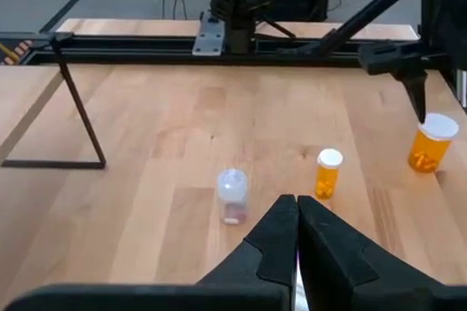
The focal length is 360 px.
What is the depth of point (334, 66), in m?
0.638
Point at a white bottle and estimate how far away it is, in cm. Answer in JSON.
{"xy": [231, 189], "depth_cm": 37.2}
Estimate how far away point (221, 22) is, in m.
0.709
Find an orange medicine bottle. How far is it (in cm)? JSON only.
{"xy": [330, 158], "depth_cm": 39.4}
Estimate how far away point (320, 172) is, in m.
0.403
